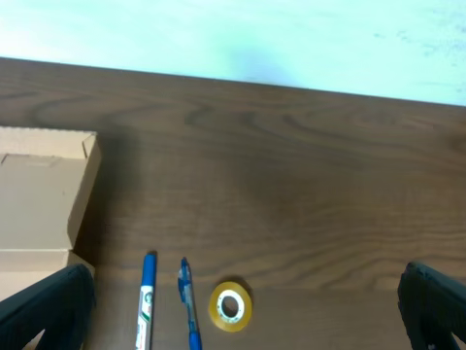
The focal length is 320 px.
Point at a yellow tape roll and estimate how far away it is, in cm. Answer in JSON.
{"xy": [230, 322], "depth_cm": 38.1}
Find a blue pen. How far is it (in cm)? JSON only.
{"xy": [148, 280], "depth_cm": 39.1}
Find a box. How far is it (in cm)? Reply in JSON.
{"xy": [16, 171], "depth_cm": 36.9}
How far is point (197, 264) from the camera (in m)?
0.420
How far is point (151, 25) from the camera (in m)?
0.467
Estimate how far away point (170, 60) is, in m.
0.528
